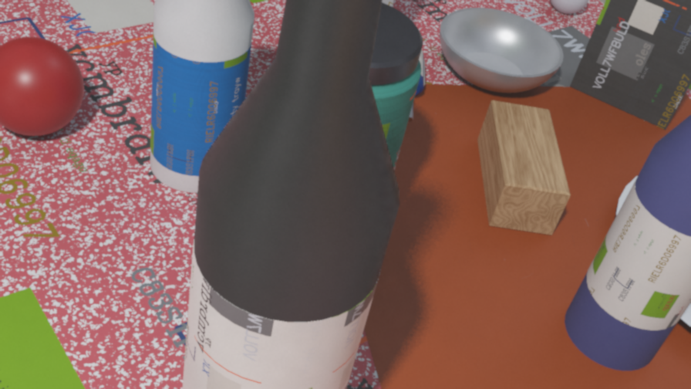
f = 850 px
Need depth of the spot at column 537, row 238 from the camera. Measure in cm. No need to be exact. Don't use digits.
Sixty centimetres

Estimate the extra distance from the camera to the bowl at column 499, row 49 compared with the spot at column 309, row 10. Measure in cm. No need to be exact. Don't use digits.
Fifty-two centimetres

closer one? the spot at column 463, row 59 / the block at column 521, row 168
The block at column 521, row 168

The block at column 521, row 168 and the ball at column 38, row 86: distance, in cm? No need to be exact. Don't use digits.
Thirty-three centimetres

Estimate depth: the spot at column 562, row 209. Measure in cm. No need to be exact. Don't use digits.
Fifty-nine centimetres

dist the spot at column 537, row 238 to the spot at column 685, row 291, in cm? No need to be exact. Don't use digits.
Fourteen centimetres

